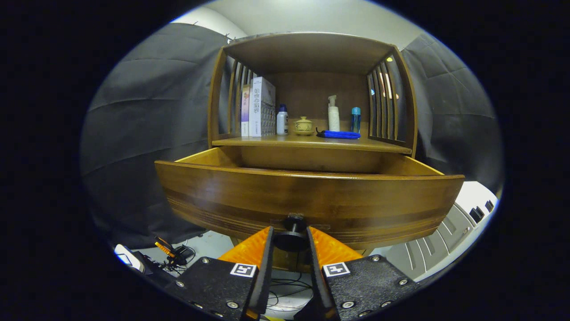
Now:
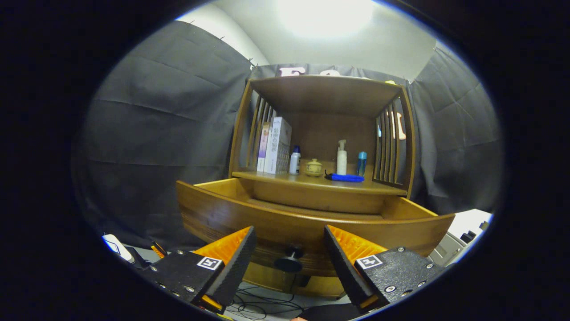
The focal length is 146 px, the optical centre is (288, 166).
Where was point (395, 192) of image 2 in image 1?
[396, 150]
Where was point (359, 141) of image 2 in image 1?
[351, 97]
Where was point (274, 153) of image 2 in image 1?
[258, 114]
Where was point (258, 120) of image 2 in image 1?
[237, 84]
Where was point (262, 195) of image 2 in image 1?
[249, 162]
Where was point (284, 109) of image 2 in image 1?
[264, 70]
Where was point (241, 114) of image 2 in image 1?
[215, 79]
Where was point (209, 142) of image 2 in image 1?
[191, 118]
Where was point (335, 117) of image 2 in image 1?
[322, 75]
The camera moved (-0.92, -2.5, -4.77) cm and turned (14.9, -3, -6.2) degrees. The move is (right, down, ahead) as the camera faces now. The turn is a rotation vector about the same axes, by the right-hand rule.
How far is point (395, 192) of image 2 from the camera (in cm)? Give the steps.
Same point in image 1: (396, 150)
Lens distortion: too large to triangulate
Estimated depth ≈ 30.9 cm
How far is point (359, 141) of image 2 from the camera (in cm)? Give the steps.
Same point in image 1: (351, 97)
Lens distortion: too large to triangulate
Estimated depth ≈ 66.0 cm
